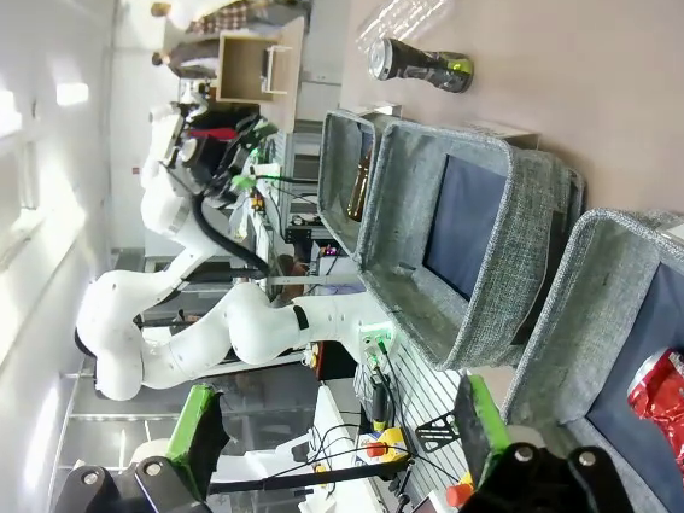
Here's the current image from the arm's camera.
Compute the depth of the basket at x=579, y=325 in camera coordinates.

0.34 m

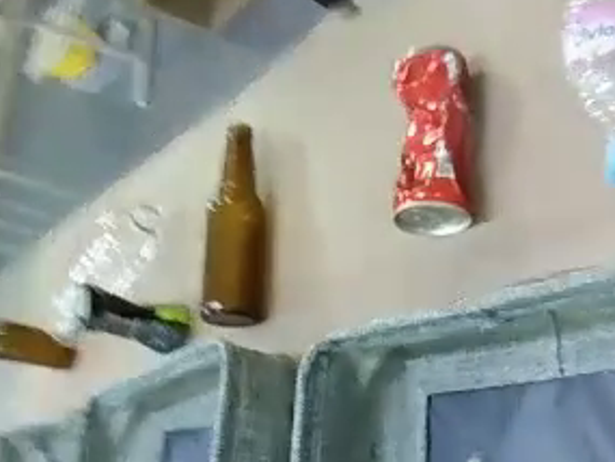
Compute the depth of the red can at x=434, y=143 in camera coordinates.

0.51 m

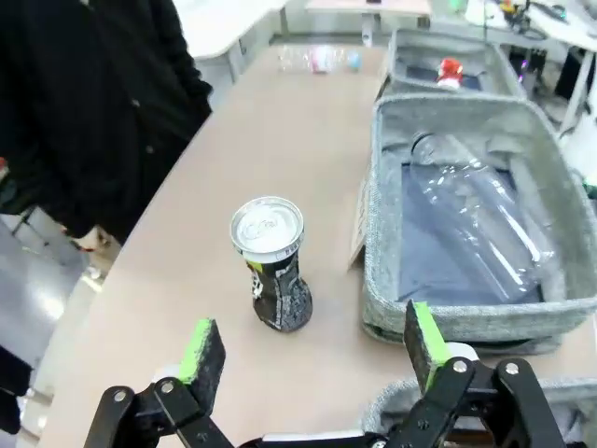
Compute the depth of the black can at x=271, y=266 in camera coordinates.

0.23 m

